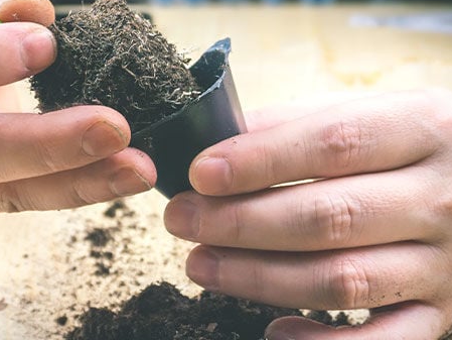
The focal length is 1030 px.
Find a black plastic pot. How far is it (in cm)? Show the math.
Location: (194, 123)
Opposite edges: (156, 188), (229, 40)
Size in the image = √((229 - 156)² + (188 - 40)²) = 165 px
Actual size ≈ 4.6 cm
Depth = focal length · actual size / size in the image = 1030 · 4.6 / 165 = 28.7 cm
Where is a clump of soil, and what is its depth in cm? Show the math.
Location: (115, 66)
Opposite edges: (58, 51), (201, 88)
Size in the image = √((201 - 58)² + (88 - 51)²) = 148 px
Actual size ≈ 4.1 cm
Depth = focal length · actual size / size in the image = 1030 · 4.1 / 148 = 28.5 cm
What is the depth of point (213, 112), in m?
0.29
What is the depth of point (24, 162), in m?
0.28
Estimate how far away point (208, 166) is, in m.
0.28
